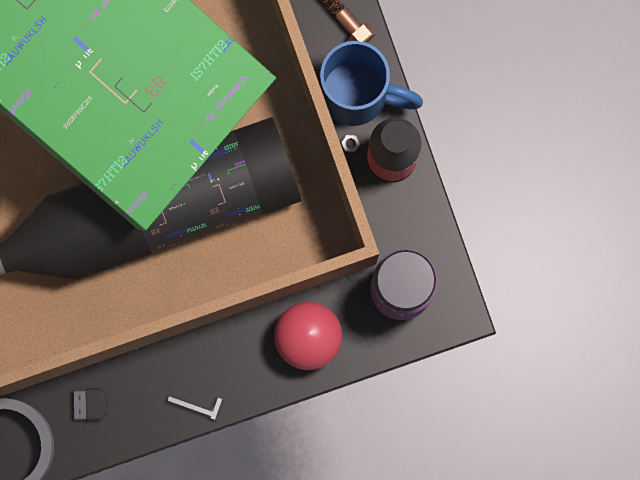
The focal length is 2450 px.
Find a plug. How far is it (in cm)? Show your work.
Position in the image: (90, 404)
Endpoints: (74, 404), (106, 404)
Size in the image = 106 - 74 = 32 px
Real size: about 3.2 cm
Distance = focal length * real size / size in the image = 2450 * 3.2 / 32 = 245.0 cm
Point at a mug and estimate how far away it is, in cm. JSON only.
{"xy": [360, 84], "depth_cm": 245.2}
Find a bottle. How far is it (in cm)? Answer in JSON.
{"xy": [199, 209], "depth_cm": 235.9}
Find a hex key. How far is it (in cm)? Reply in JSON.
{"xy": [198, 408], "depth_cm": 241.9}
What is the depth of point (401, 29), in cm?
340.3
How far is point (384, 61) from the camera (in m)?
2.345
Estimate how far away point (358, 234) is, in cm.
236.5
